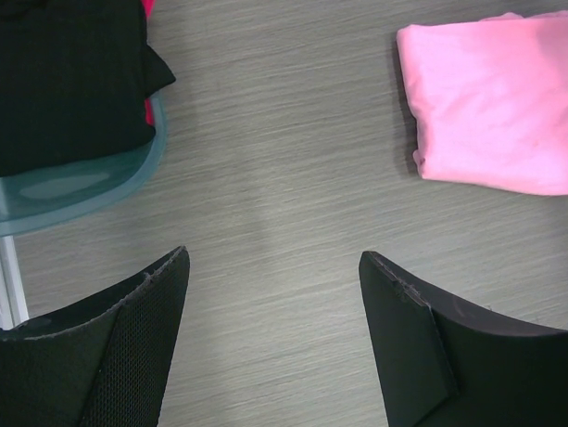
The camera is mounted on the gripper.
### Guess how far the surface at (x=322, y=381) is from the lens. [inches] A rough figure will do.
~17 inches

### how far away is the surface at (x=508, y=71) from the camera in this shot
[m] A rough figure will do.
~0.42 metres

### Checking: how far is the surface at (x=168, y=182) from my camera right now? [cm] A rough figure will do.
~42 centimetres

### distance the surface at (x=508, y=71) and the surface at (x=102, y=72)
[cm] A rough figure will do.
~45 centimetres

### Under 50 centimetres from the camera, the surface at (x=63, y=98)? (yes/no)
Yes

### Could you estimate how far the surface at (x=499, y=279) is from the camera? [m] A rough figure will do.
~0.44 metres

